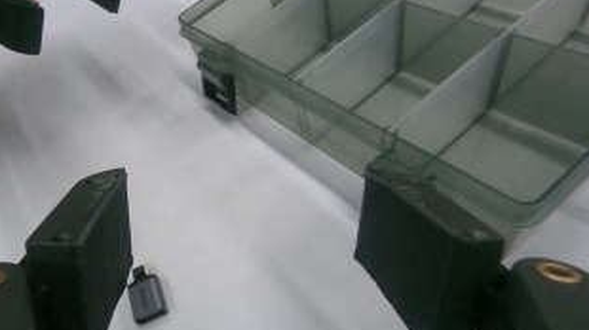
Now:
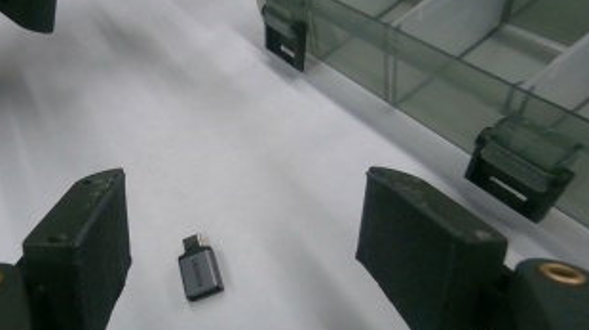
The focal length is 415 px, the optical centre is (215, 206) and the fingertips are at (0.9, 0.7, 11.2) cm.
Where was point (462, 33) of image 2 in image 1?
[361, 81]
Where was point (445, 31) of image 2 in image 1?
[345, 80]
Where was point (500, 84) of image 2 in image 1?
[373, 128]
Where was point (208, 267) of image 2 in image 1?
[153, 294]
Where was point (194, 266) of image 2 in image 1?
[141, 293]
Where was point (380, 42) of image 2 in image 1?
[290, 94]
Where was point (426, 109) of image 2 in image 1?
[336, 145]
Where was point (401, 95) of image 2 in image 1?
[316, 134]
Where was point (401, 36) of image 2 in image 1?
[303, 90]
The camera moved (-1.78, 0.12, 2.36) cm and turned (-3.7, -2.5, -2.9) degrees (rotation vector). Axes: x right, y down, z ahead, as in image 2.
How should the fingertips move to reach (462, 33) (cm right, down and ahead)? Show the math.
In image 1: (361, 81)
Lens distortion: small
With the camera's turn undone = (361, 81) rotated by (3.7, 2.5, 2.9) degrees = (392, 57)
Shift in x = 392 - 462 = -70 px
Pixels from centre = 392 - 215 = 177 px
Depth = (focal length * move right - pixels from centre * move ahead) / shift = (415 * (-1.78) - 177 * 2.36) / (-70) = (-738.7 - 417.72) / (-70) = -1156.42 / (-70) = 16.5 cm
Right of the camera = (x - centre x) * depth / focal length = (462 - 215) * 16.5 / 415 = 9.8 cm
Down from the camera = (y - centre y) * depth / focal length = (33 - 206) * 16.5 / 415 = -6.9 cm
From the fingertips = (right, down, depth) - fingertips = (9.8, -6.9, 16.5) - (0.9, 0.7, 11.2) = (8.9, -7.6, 5.3) cm
Is that point where the fingertips would close? no
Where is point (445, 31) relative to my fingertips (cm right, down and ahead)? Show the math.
In image 1: (345, 80)
Lens distortion: small
With the camera's turn undone = (345, 80) rotated by (3.7, 2.5, 2.9) degrees = (375, 55)
Shift in x = 375 - 445 = -70 px
Pixels from centre = 375 - 215 = 160 px
Depth = (focal length * move right - pixels from centre * move ahead) / shift = (415 * (-1.78) - 160 * 2.36) / (-70) = (-738.7 - 377.6) / (-70) = -1116.3 / (-70) = 15.9 cm
Right of the camera ~ 8.9 cm
Down from the camera ~ -6.9 cm
From the fingertips = (right, down, depth) - fingertips = (8.9, -6.9, 15.9) - (0.9, 0.7, 11.2) = (8.0, -7.6, 4.7) cm
Is that point where the fingertips would close? no
